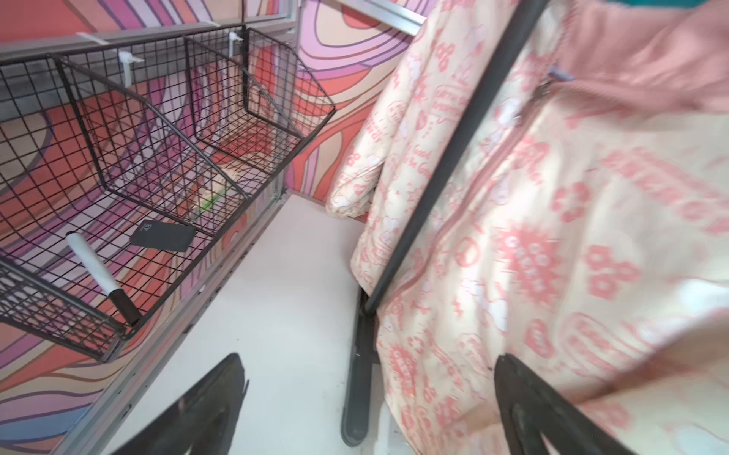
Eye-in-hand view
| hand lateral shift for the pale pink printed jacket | 15 cm to the right |
